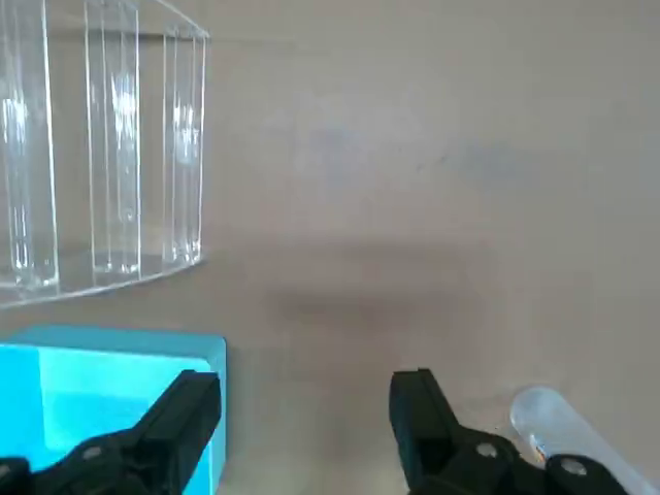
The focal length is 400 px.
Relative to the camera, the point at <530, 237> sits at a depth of 58.1 centimeters.
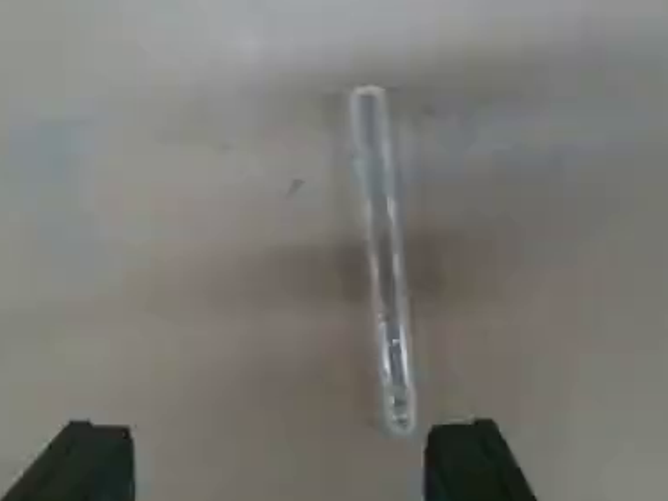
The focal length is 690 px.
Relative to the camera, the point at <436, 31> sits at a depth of 30.7 centimeters.
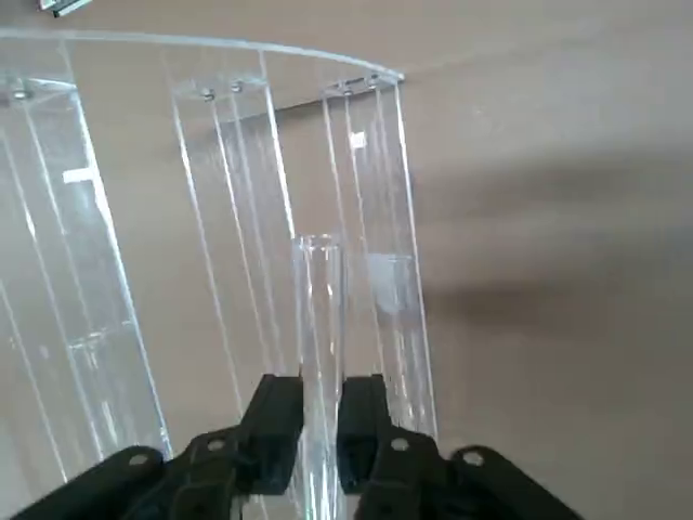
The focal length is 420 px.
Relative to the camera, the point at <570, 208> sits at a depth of 26.4 centimeters.
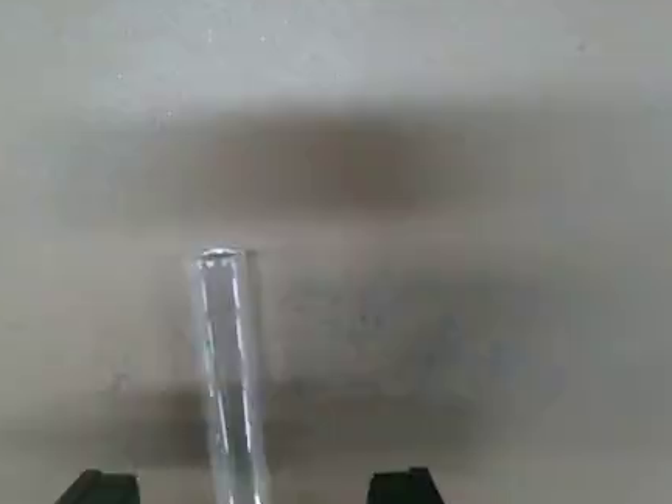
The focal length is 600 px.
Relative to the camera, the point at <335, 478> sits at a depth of 20.1 centimeters.
